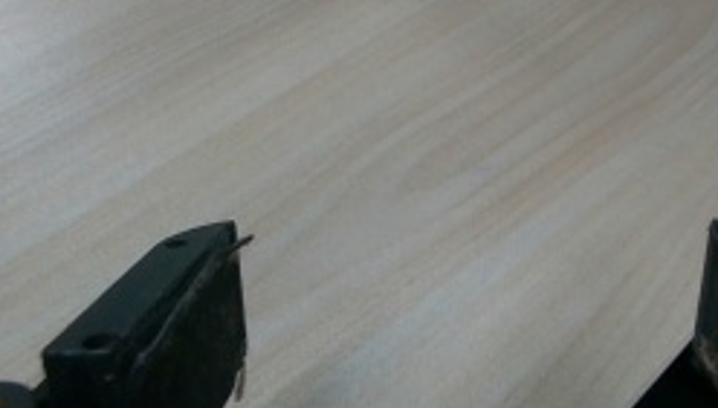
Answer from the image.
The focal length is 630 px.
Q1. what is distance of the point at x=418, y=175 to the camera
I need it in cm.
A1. Around 14.7 cm.

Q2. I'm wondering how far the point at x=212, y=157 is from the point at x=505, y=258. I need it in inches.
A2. Around 2.8 in.

